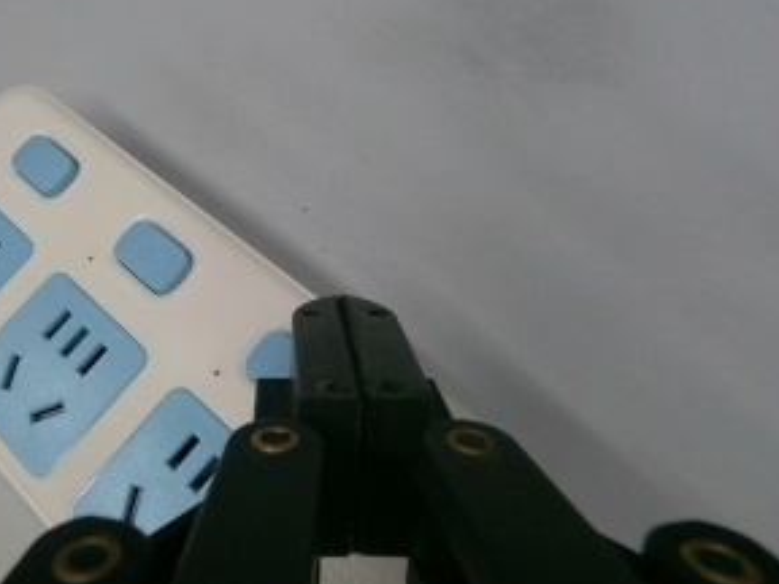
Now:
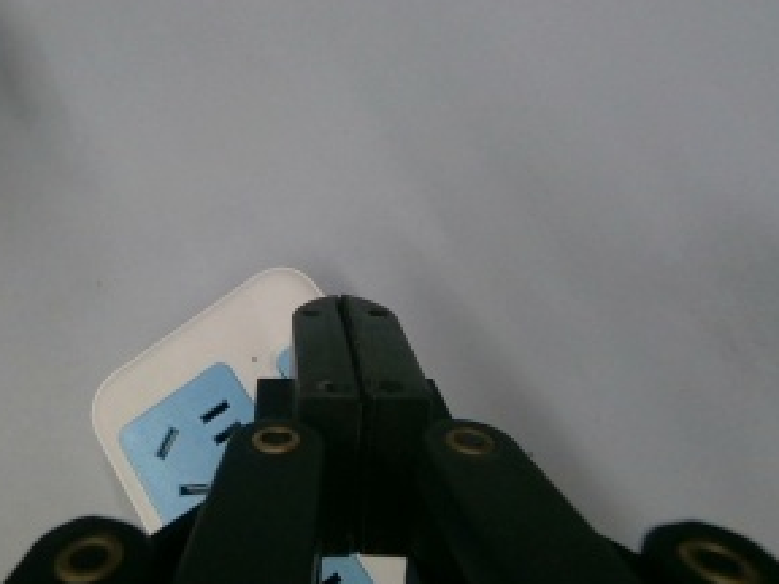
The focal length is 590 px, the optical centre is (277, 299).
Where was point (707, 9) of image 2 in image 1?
out of view
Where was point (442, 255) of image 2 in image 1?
[200, 66]
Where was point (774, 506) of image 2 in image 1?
[539, 180]
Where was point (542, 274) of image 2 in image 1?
[294, 52]
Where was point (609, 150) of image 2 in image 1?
out of view
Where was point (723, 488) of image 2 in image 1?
[490, 178]
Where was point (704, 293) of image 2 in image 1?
[444, 22]
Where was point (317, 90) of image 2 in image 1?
out of view
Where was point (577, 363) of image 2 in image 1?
[337, 116]
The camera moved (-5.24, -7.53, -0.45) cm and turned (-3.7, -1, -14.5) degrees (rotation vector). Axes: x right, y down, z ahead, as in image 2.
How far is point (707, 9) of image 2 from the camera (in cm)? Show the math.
Match in image 1: out of view, so can't triangulate
Depth ≈ 20.0 cm
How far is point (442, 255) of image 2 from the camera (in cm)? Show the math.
Match in image 1: (200, 66)
Lens distortion: small
Corrected for the turn = (200, 66) rotated by (3.7, 1, 14.5) degrees = (276, 10)
Disparity in y = 10 − 255 = -245 px
Pixels from centre = 10 − 299 = -289 px
Depth = (focal length × move down − pixels from centre × move ahead) / disparity = (590 × (-7.53) − (-289) × (-0.45)) / (-245) = (-4442.7 − 130.05) / (-245) = -4572.75 / (-245) = 18.7 cm
